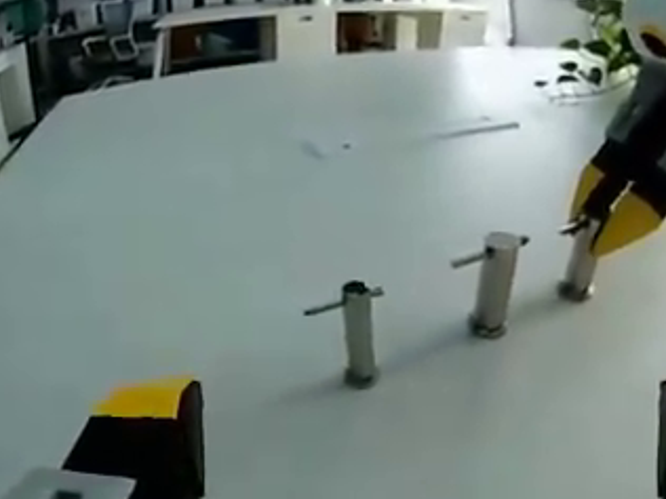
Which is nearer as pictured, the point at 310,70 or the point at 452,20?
the point at 310,70

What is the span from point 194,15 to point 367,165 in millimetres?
3099

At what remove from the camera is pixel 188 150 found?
530 millimetres

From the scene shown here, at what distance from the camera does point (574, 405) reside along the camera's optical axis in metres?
0.204

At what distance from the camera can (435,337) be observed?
0.259m

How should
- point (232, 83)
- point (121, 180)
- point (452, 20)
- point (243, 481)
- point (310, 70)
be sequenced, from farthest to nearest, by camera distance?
1. point (452, 20)
2. point (310, 70)
3. point (232, 83)
4. point (121, 180)
5. point (243, 481)

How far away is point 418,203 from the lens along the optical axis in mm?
396

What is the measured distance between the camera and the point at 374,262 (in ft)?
1.068

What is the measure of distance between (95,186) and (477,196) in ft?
1.351

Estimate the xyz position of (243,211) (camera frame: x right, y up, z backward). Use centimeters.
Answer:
(-8.1, 3.2, -39.8)

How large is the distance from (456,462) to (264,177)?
339mm

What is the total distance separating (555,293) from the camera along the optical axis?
280 mm

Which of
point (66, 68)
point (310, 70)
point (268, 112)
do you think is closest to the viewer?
point (268, 112)

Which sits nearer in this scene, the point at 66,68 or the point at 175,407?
the point at 175,407

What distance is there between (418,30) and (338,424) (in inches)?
140.64

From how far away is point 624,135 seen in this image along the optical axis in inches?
9.23

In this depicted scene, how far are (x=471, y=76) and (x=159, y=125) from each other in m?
0.606

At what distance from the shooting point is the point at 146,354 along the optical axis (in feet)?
0.839

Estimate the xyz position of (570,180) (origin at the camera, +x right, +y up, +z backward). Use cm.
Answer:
(24.9, 7.0, -42.1)

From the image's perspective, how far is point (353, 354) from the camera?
8.82 inches

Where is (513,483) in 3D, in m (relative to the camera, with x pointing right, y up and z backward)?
(0.076, -0.111, -0.174)

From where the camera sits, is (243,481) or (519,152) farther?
(519,152)

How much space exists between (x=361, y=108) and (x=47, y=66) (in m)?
4.988
